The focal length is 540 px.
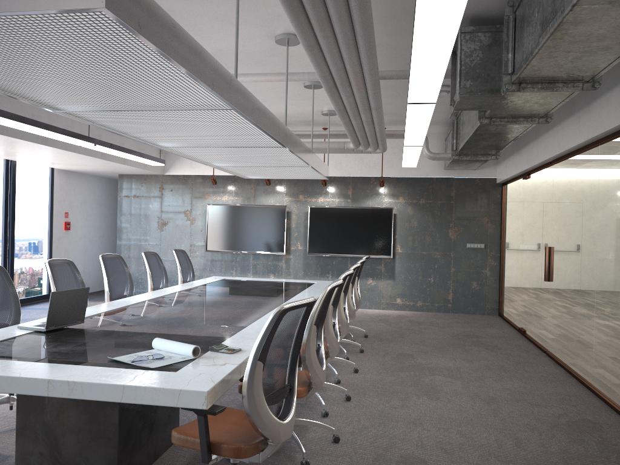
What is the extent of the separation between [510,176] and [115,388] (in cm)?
765

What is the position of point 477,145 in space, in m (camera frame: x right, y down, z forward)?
(2.23, -1.16, 7.15)

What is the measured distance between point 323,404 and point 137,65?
2.93 metres

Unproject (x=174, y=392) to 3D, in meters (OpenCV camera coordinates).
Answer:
(-0.63, 0.74, 2.50)

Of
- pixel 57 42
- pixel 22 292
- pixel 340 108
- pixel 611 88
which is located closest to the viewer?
pixel 57 42

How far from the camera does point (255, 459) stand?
2.70 m

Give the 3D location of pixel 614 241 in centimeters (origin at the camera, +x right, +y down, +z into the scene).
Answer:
(272, 8, 480)

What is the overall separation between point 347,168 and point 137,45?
8.08 meters

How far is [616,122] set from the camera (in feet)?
14.8

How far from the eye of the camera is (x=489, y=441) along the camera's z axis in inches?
154

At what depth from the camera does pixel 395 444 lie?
3807mm

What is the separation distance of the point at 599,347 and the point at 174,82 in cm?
451

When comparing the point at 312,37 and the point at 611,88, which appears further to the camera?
the point at 611,88

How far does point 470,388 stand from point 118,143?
6.89 m

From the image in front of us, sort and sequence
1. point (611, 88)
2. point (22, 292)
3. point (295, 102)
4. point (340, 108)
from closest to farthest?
1. point (611, 88)
2. point (340, 108)
3. point (295, 102)
4. point (22, 292)

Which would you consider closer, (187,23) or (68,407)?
(68,407)

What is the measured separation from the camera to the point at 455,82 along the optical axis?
5.11 m

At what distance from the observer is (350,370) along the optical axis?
5.76m

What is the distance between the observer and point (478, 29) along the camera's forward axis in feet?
14.9

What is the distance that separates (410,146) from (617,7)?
3.23m

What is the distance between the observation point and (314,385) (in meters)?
3.64

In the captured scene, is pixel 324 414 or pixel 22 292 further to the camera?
pixel 22 292

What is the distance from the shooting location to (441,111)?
8152 mm
